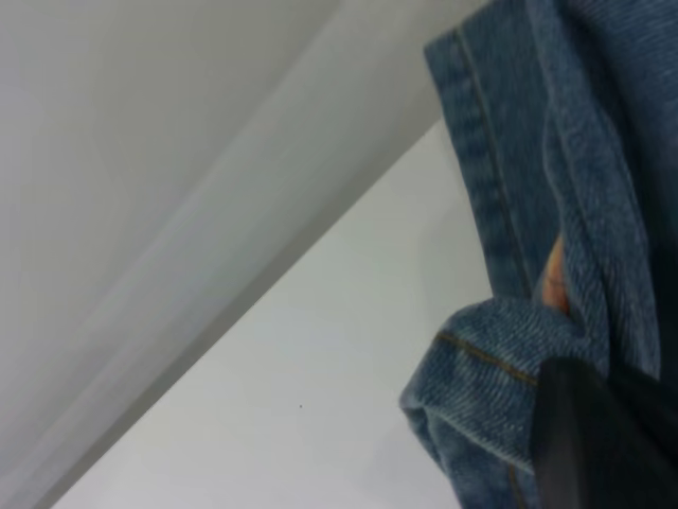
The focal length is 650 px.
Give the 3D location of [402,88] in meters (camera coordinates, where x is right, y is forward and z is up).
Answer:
(0.025, 0.288, 0.077)

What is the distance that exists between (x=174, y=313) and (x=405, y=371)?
0.152 metres

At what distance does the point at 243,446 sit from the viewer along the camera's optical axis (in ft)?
1.033

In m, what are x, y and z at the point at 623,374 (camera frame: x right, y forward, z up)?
(0.051, 0.120, -0.021)

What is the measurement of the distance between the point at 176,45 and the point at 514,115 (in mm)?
138

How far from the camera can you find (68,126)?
26.5 centimetres

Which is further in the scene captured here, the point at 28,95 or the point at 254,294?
the point at 254,294

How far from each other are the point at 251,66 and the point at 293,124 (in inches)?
1.32

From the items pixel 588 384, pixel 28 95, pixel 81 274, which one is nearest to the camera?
pixel 588 384

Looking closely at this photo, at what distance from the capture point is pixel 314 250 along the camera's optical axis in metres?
0.307

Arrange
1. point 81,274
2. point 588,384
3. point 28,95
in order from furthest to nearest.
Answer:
point 81,274 > point 28,95 > point 588,384

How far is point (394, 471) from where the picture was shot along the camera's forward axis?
0.895 feet

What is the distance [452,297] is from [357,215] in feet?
0.196

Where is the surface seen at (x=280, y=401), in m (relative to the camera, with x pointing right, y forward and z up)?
(-0.031, 0.306, -0.066)

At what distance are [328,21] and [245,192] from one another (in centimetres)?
9.2

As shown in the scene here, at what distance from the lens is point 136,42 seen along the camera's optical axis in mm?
255

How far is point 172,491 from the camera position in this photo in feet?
1.098

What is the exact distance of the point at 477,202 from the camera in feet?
0.859

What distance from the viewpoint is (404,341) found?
276 millimetres

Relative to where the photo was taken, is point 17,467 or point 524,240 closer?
point 524,240

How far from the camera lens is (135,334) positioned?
37.1 cm

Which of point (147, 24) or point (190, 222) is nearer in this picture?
point (147, 24)

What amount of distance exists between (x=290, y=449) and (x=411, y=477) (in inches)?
2.41
